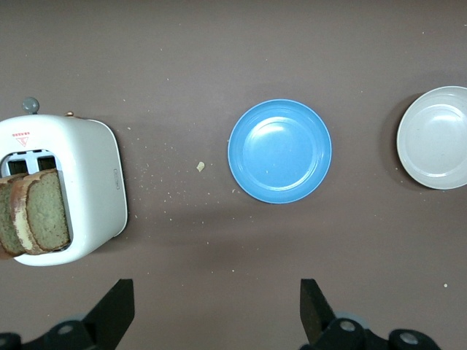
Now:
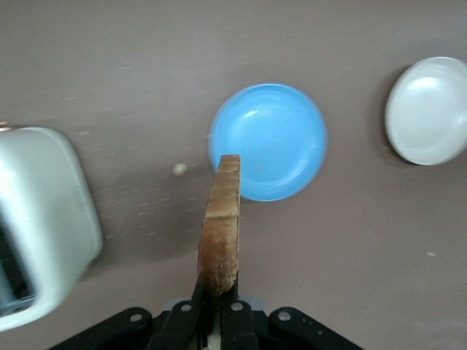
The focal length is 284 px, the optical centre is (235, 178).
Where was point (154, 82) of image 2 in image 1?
[188, 92]
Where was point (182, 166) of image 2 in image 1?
[204, 164]
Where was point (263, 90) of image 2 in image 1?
[279, 105]
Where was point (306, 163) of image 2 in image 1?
[314, 174]
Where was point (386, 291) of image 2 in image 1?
[392, 315]
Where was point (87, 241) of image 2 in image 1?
[117, 213]
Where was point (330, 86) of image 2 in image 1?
[343, 106]
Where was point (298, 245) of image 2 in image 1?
[301, 251]
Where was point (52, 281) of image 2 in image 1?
[85, 233]
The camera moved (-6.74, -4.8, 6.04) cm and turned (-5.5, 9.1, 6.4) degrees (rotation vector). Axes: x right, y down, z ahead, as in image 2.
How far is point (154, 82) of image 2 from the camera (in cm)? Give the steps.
Same point in image 1: (188, 92)
Lens distortion: small
Corrected for the turn = (188, 92) rotated by (5.5, -9.1, -6.4) degrees = (126, 66)
Shift in x = 126 - 154 = -28 px
Pixels from centre = 126 - 235 = -109 px
Depth = (focal length * move right - pixels from centre * move ahead) / shift = (284 * (-6.74) - (-109) * 6.04) / (-28) = (-1914.16 - (-658.36)) / (-28) = -1255.8 / (-28) = 44.9 cm
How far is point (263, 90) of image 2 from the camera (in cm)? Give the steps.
Same point in image 1: (279, 105)
Lens distortion: small
Corrected for the turn = (279, 105) rotated by (5.5, -9.1, -6.4) degrees = (224, 74)
Shift in x = 224 - 263 = -39 px
Pixels from centre = 224 - 235 = -11 px
Depth = (focal length * move right - pixels from centre * move ahead) / shift = (284 * (-6.74) - (-11) * 6.04) / (-39) = (-1914.16 - (-66.44)) / (-39) = -1847.72 / (-39) = 47.4 cm
